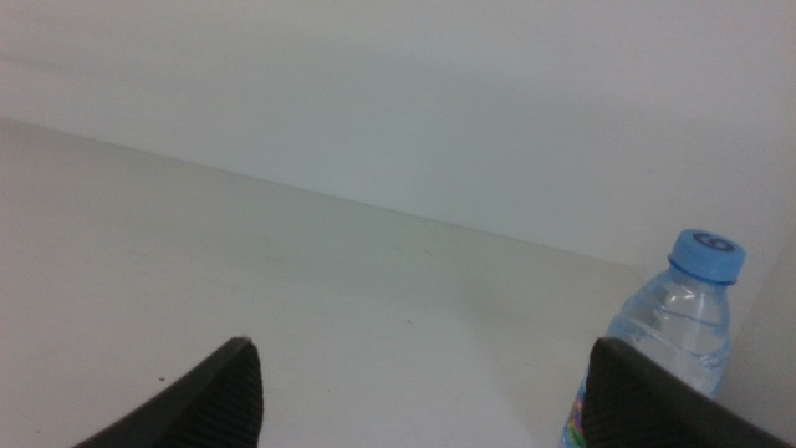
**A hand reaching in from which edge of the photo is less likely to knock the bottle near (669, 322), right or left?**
left

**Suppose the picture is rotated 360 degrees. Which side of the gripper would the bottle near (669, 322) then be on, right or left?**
right

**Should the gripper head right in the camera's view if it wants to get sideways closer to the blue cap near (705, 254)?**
yes

